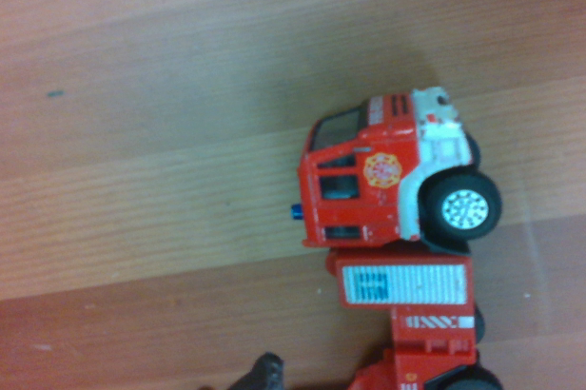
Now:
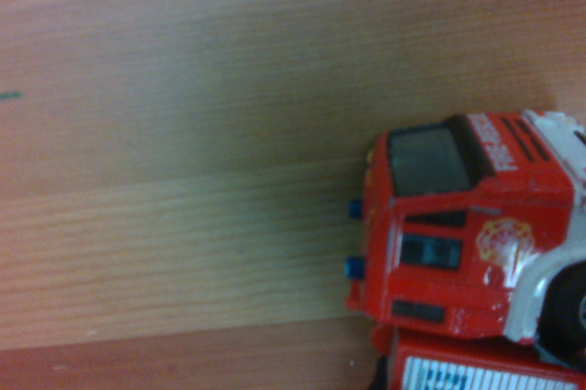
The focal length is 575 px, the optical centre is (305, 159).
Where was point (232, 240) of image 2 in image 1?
[221, 195]
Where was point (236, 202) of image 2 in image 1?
[222, 166]
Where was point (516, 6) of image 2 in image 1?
[408, 14]
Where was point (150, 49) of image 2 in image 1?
[156, 56]
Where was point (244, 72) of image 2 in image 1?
[223, 69]
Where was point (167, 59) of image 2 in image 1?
[169, 62]
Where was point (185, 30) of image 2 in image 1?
[181, 41]
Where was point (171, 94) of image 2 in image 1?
[172, 87]
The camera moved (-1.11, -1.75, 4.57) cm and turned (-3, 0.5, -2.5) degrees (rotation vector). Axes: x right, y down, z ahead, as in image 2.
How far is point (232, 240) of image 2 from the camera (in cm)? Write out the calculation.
Same point in image 1: (221, 195)
Lens distortion: small
Corrected for the turn = (221, 195) rotated by (3, -0.5, 2.5) degrees = (215, 161)
Disparity in y = 161 - 240 = -79 px
Pixels from centre = 161 - 159 = 2 px
Depth = (focal length * move down - pixels from centre * move ahead) / disparity = (575 * (-1.75) - 2 * 4.57) / (-79) = (-1006.25 - 9.14) / (-79) = -1015.39 / (-79) = 12.9 cm
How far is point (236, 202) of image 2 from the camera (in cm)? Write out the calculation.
Same point in image 1: (222, 166)
Lens distortion: small
Corrected for the turn = (222, 166) rotated by (3, -0.5, 2.5) degrees = (217, 132)
Disparity in y = 132 - 202 = -70 px
Pixels from centre = 132 - 159 = -27 px
Depth = (focal length * move down - pixels from centre * move ahead) / disparity = (575 * (-1.75) - (-27) * 4.57) / (-70) = (-1006.25 - (-123.39)) / (-70) = -882.86 / (-70) = 12.6 cm
